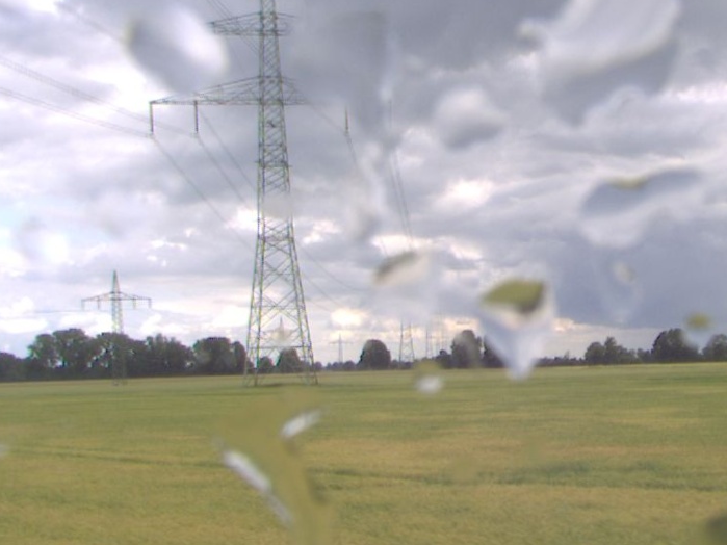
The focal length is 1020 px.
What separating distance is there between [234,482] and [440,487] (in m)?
5.42

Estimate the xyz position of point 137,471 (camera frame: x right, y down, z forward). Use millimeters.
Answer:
(-5569, 4821, 26424)

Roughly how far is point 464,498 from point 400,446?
14.8 metres

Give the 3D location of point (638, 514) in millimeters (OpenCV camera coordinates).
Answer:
(4246, 3572, 15176)

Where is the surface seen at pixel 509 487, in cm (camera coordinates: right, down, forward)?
(291, 410, 2001)

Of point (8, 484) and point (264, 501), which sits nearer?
point (264, 501)

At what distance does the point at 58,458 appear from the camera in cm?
3212

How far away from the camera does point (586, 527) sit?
1382 centimetres

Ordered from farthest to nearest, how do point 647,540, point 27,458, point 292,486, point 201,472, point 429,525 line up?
point 27,458, point 201,472, point 292,486, point 429,525, point 647,540

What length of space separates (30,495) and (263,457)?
10.5 m

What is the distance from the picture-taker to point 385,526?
15.1m

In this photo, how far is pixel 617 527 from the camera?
13.7 m

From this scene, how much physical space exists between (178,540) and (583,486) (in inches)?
330

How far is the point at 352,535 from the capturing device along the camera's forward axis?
1424 centimetres

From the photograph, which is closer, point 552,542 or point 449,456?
point 552,542

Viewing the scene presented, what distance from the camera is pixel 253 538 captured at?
14.3m

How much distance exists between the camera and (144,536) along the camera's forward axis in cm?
1472

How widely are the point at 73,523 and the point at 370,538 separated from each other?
511 cm

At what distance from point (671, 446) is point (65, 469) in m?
16.8

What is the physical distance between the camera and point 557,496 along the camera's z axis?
59.8ft

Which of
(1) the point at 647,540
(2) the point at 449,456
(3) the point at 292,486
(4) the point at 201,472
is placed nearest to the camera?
(1) the point at 647,540

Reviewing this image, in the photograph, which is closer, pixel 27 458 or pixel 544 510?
pixel 544 510

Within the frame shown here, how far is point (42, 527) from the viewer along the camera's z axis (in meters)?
15.8
